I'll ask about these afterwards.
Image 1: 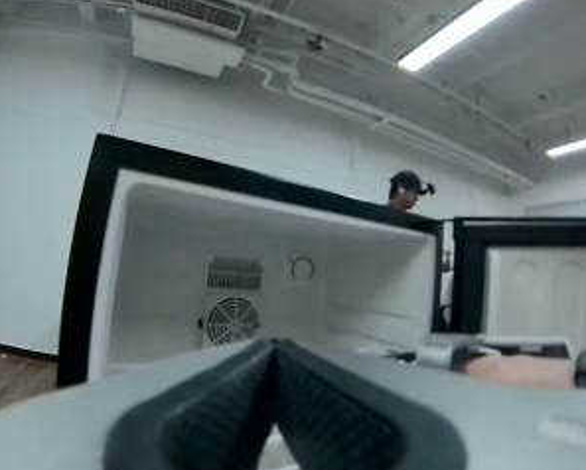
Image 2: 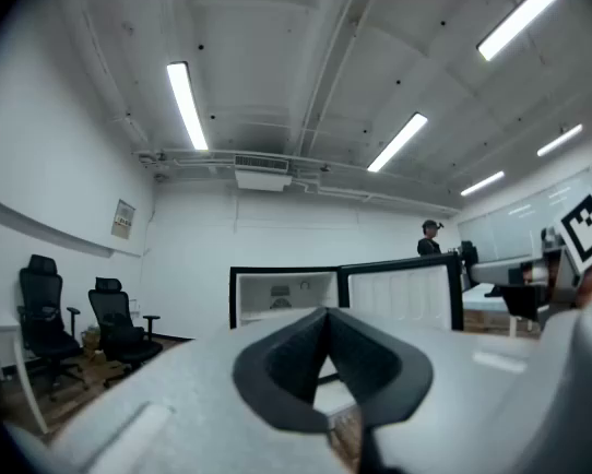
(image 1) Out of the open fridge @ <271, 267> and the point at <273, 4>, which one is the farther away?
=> The point at <273, 4>
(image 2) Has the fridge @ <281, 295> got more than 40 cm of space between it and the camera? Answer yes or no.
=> Yes
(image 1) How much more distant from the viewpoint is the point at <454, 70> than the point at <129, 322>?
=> ~277 cm
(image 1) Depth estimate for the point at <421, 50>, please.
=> ~200 cm
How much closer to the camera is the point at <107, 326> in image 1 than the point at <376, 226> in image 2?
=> 340 cm
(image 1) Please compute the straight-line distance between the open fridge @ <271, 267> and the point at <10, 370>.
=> ~281 cm
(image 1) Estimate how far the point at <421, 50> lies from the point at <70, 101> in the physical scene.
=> ~304 cm
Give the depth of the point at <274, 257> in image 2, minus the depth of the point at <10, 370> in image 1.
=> 133 cm
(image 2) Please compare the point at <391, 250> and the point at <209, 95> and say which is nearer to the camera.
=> The point at <209, 95>
